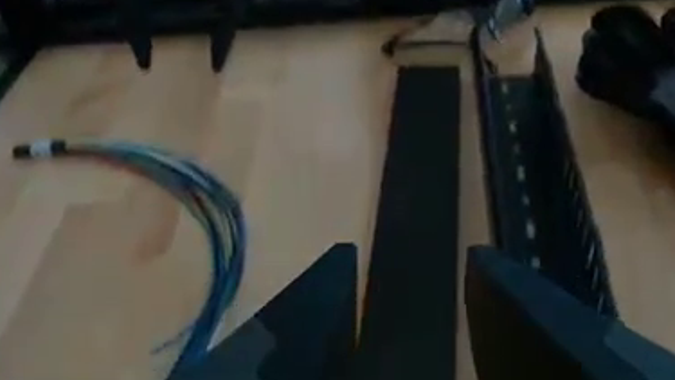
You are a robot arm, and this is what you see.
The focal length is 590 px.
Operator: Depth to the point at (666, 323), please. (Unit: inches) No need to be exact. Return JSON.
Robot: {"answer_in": 12}
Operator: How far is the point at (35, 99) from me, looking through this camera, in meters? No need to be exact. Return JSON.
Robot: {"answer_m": 0.51}
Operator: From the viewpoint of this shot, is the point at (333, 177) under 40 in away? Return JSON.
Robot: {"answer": true}
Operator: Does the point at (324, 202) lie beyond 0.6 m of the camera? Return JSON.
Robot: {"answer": false}
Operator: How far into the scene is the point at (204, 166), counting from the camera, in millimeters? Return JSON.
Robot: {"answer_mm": 430}
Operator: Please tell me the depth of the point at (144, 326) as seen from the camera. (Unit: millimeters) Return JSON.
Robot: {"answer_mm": 337}
